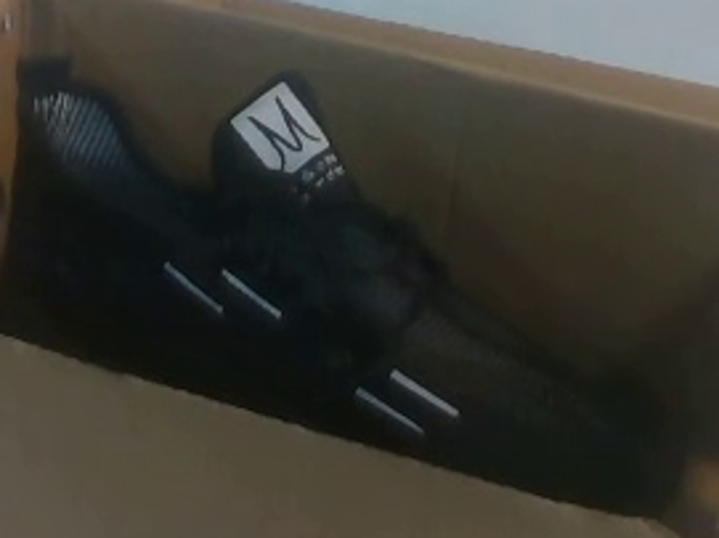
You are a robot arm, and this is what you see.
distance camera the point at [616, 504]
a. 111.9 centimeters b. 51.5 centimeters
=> b. 51.5 centimeters
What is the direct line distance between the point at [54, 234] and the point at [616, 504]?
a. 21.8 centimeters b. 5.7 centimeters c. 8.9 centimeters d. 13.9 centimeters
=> a. 21.8 centimeters
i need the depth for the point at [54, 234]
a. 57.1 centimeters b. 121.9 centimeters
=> a. 57.1 centimeters
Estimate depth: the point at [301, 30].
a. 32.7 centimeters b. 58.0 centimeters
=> b. 58.0 centimeters
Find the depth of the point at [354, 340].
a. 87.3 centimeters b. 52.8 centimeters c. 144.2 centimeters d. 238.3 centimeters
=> b. 52.8 centimeters
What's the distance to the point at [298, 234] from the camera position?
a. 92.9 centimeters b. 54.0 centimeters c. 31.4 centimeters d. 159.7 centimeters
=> b. 54.0 centimeters
